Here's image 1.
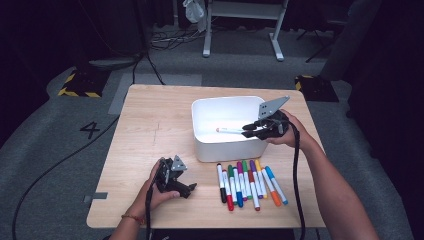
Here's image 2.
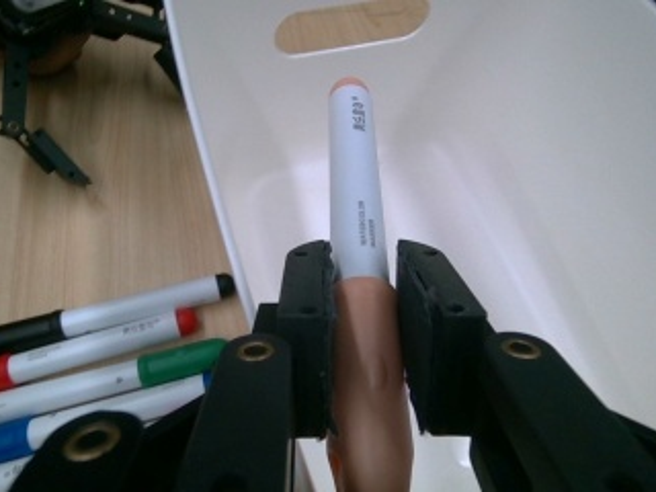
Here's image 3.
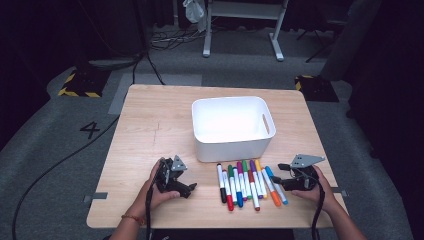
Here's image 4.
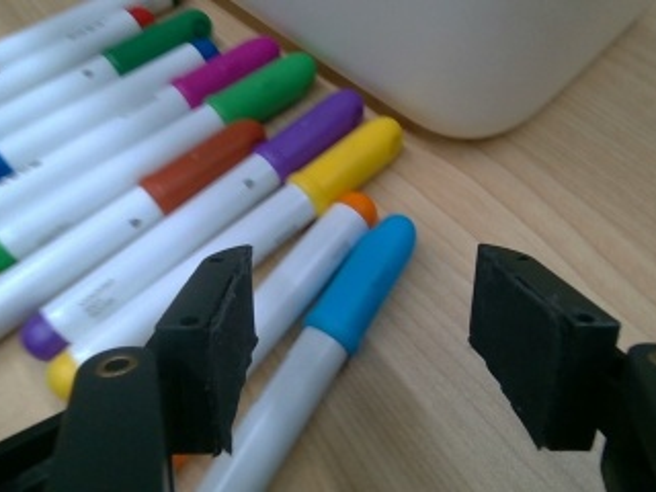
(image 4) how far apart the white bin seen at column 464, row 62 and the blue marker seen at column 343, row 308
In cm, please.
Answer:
8.1
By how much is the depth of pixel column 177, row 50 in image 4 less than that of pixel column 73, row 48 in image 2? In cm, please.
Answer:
11.0
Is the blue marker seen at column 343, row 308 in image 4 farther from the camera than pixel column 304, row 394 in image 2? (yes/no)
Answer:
Yes
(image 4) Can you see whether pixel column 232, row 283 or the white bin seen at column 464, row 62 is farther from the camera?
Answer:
white bin seen at column 464, row 62
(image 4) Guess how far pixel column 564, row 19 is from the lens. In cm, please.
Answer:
12.0
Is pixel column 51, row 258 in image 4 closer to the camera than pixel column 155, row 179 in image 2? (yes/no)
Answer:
Yes
